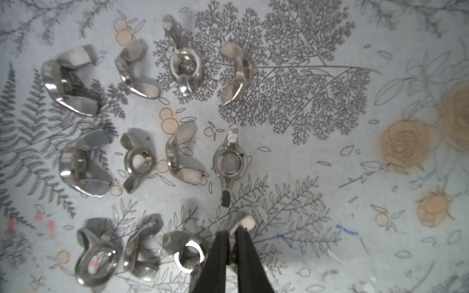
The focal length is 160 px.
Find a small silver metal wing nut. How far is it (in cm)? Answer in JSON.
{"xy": [72, 60], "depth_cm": 9.7}
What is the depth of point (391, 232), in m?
0.098
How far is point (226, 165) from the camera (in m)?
0.097
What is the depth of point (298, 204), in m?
0.100
